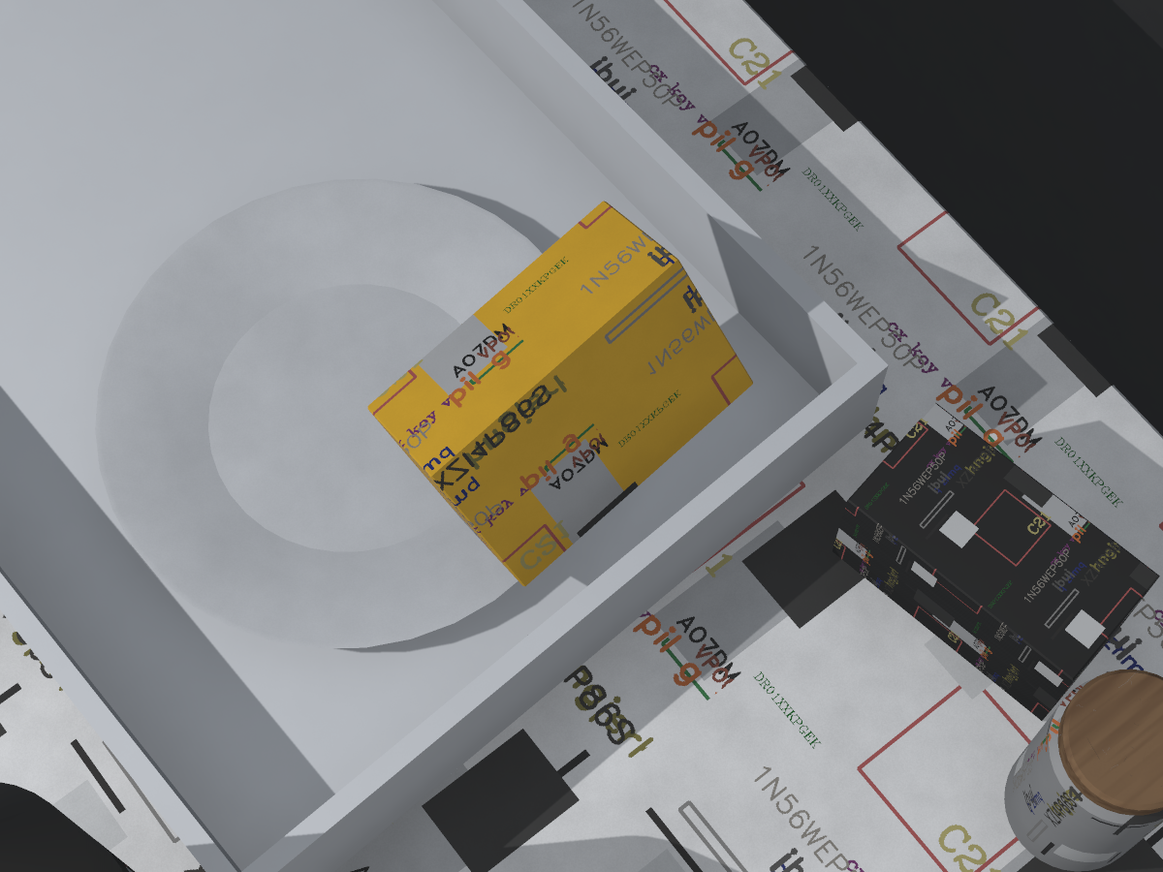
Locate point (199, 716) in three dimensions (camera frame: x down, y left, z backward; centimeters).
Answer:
(13.9, 18.9, -104.0)

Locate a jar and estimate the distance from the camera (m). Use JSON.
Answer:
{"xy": [1092, 773], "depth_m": 0.884}

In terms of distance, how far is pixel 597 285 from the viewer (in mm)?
980

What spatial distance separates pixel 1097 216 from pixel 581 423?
0.879m

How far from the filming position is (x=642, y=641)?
1053 millimetres

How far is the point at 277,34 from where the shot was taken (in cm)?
118.3

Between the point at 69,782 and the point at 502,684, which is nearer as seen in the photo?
the point at 502,684

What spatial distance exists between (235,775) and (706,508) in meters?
0.266

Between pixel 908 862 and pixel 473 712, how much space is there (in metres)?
0.225

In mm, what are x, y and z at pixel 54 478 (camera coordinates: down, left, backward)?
(22, 272, -1087)

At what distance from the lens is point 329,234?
1.123 m

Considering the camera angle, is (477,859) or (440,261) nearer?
(477,859)

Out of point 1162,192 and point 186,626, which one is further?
point 1162,192

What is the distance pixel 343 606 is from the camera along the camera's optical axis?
104.5 cm

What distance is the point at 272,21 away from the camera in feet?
3.893

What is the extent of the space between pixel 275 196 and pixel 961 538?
408 mm

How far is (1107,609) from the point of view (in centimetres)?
97.4

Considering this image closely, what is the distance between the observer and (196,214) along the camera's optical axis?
1.142 meters
